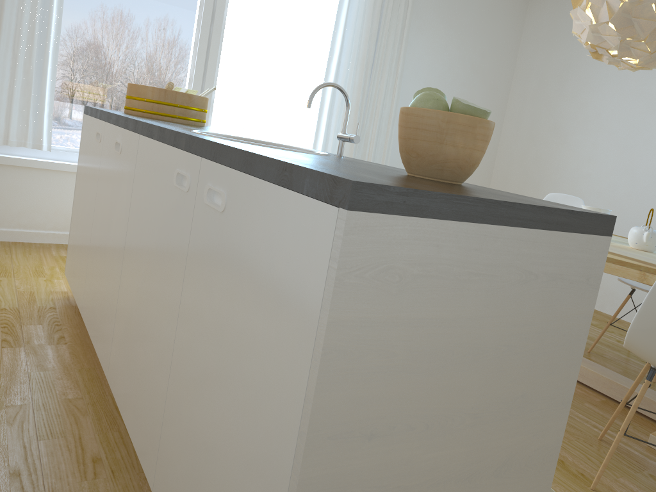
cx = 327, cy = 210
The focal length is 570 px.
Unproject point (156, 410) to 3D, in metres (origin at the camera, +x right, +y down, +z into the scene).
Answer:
(-0.42, 0.49, 1.37)

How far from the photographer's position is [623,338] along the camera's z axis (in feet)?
12.8

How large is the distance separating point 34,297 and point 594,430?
8.55 feet

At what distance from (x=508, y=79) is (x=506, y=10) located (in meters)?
0.65

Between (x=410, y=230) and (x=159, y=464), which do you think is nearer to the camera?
(x=410, y=230)

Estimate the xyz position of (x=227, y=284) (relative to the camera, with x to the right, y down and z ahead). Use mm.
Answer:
(-189, 140, 1066)

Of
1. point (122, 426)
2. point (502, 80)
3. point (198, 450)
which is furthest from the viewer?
point (502, 80)

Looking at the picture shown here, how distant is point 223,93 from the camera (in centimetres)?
425

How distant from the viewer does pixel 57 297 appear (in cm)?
279

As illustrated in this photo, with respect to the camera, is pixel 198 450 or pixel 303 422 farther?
pixel 198 450

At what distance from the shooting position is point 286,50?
14.5 ft

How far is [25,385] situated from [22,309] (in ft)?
2.45

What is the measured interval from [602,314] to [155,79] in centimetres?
388

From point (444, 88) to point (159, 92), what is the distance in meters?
3.29

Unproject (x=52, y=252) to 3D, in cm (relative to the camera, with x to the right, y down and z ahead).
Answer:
(-173, 26, 356)

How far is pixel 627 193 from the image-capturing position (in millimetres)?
4530

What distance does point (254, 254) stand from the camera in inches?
38.5

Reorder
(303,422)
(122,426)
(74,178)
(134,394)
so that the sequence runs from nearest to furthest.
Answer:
1. (303,422)
2. (134,394)
3. (122,426)
4. (74,178)

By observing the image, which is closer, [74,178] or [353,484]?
[353,484]

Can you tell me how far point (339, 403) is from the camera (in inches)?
31.7

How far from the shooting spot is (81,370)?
210cm

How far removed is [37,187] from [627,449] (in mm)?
3538

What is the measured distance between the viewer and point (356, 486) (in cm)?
85
